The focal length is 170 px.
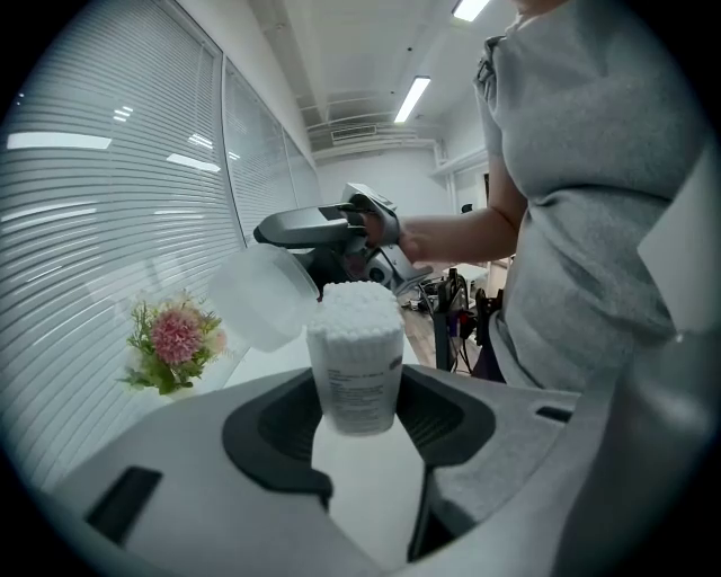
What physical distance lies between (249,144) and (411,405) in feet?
4.504

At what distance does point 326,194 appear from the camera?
149.13 inches

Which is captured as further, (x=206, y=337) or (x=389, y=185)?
(x=389, y=185)

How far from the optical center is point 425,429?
7.4cm

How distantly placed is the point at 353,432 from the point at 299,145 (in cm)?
311.9

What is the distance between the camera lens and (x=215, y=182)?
522 mm

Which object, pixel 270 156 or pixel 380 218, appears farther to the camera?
pixel 270 156

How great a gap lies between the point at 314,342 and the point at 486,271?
2249 millimetres

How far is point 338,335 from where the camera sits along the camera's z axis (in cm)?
7.5

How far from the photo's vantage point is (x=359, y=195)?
0.618 feet

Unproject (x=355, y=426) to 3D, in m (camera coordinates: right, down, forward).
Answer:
(-0.003, 0.088, 0.088)

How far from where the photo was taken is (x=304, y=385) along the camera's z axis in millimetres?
85

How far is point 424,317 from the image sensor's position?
6.933 ft

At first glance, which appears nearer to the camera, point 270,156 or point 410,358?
point 410,358

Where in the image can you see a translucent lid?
[265,296]

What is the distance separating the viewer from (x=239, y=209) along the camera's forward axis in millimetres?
678

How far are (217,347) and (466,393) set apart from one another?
0.965 feet

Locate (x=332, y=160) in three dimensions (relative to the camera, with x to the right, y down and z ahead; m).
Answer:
(-0.687, -3.148, 3.678)
